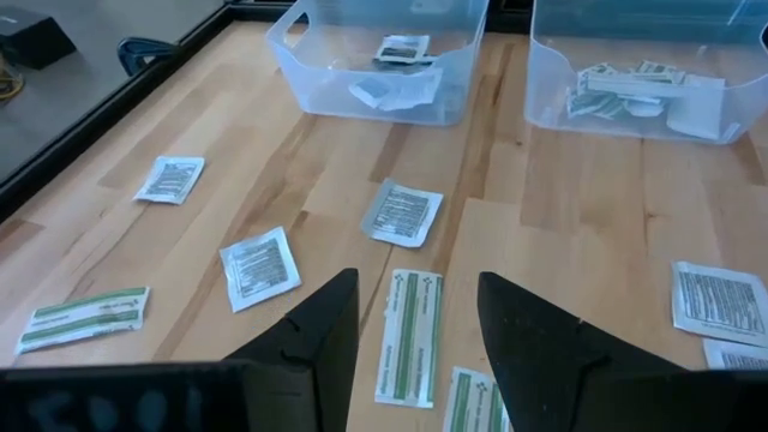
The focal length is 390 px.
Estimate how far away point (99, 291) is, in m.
0.296
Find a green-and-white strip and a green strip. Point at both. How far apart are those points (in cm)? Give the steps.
Green-and-white strip: at (412, 328), depth ≈ 25.1 cm
Green strip: at (135, 292), depth ≈ 29.0 cm
Difference in the image plane ≈ 20.7 cm
Depth difference = 29.0 - 25.1 = 3.9 cm
Straight-line distance = √(difference in the image plane² + depth difference²) = √(20.7² + 3.9²) = 21.1 cm
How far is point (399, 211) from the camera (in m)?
0.313
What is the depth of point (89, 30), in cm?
274.1
